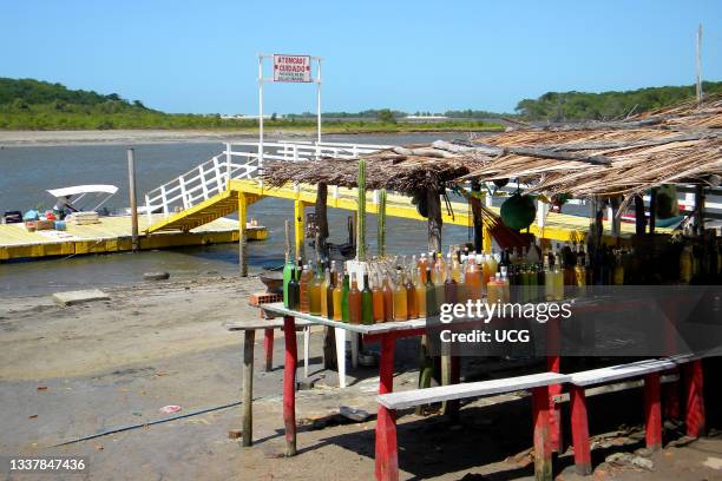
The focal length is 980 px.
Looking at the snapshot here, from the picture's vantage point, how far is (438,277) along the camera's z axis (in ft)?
23.0

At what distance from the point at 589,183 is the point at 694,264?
1567mm

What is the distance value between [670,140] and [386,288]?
2765mm

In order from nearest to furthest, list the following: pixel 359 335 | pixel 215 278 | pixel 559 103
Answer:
pixel 359 335 → pixel 559 103 → pixel 215 278

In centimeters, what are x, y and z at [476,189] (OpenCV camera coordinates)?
(101, -45, 862)

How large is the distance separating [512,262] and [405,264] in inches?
35.7

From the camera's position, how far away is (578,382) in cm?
674

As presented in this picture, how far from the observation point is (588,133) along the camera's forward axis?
9258mm

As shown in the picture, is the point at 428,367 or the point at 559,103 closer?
the point at 428,367

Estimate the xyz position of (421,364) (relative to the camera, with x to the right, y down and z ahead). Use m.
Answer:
(0.53, 1.09, 8.58)

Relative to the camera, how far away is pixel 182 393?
9.61m

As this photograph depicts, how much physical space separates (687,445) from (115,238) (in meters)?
18.6

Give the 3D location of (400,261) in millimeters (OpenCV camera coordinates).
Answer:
(291, 152, 7238)

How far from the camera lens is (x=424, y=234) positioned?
27219mm

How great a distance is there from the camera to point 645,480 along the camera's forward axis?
6664 millimetres

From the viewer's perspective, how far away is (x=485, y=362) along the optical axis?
1023 cm

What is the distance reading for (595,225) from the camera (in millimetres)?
8281

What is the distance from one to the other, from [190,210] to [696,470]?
17669 millimetres

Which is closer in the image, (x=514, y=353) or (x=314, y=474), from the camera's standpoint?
(x=314, y=474)

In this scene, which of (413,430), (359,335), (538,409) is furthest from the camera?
(359,335)

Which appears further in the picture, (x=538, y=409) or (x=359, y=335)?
(x=359, y=335)

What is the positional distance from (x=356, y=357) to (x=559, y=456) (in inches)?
136

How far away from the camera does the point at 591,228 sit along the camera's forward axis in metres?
8.35
